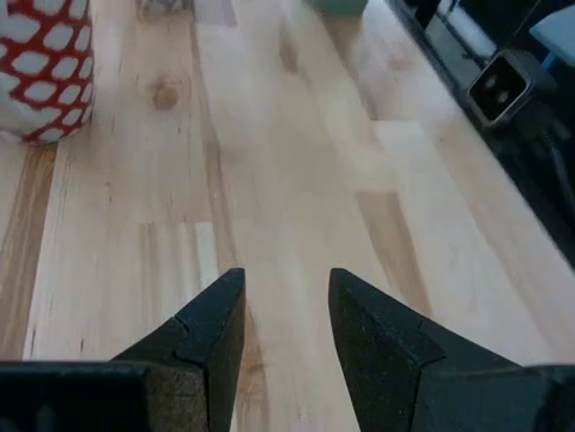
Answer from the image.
In this photo, of the spot at pixel 557,363 and the spot at pixel 404,180, the one closer to the camera is the spot at pixel 557,363.
The estimated depth of the spot at pixel 373,168 from the camera is 27.5 cm.
The distance between the camera and the spot at pixel 29,167 comes out to 20.9 cm.
Comparing how far the spot at pixel 249,298 and the spot at pixel 304,227 are from the camera, the nearer is the spot at pixel 249,298.
Measured from the camera, the spot at pixel 512,271 is 24.8 cm away.
The straight-line distance between the spot at pixel 29,167 and the spot at pixel 557,363 is 31.0 cm.
As the crow flies, the spot at pixel 404,180 to the spot at pixel 249,298 is 14.4 cm.
The 3D distance between the spot at pixel 512,271 and the spot at pixel 373,168 comes to 10.7 cm.
